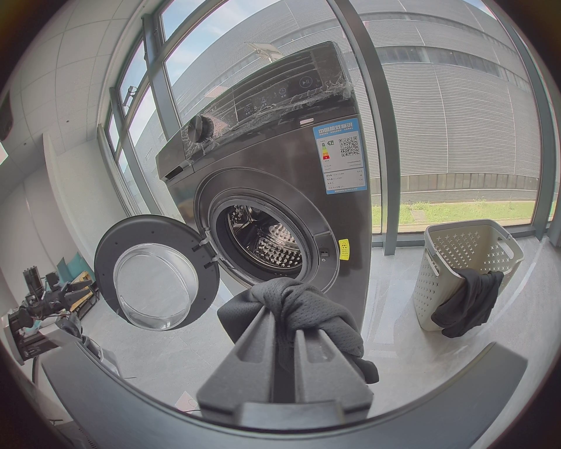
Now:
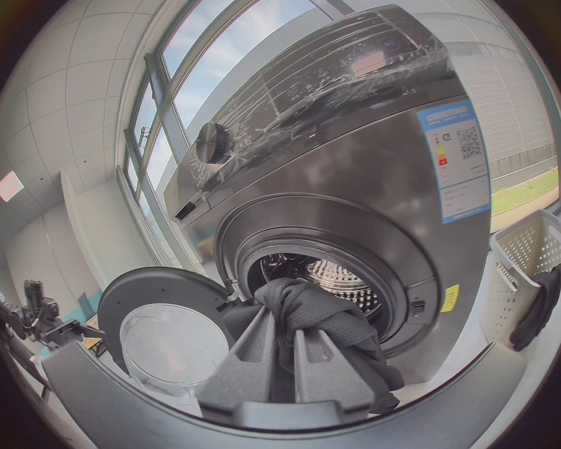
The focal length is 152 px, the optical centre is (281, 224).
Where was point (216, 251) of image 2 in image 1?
[195, 204]
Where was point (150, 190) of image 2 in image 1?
[131, 150]
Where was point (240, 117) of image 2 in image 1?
[217, 116]
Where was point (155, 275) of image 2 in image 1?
[146, 220]
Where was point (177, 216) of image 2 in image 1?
[167, 176]
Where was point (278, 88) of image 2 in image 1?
[240, 104]
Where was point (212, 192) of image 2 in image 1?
[196, 161]
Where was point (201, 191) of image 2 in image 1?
[188, 159]
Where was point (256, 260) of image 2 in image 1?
[222, 209]
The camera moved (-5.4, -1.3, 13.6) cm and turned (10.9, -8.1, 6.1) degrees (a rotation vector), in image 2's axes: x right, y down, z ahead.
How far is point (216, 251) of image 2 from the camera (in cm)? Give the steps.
Match in image 1: (195, 204)
Lens distortion: too large to triangulate
Estimated depth ≈ 33.0 cm
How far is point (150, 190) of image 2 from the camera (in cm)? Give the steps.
Match in image 1: (131, 150)
Lens distortion: too large to triangulate
Estimated depth ≈ 203.8 cm
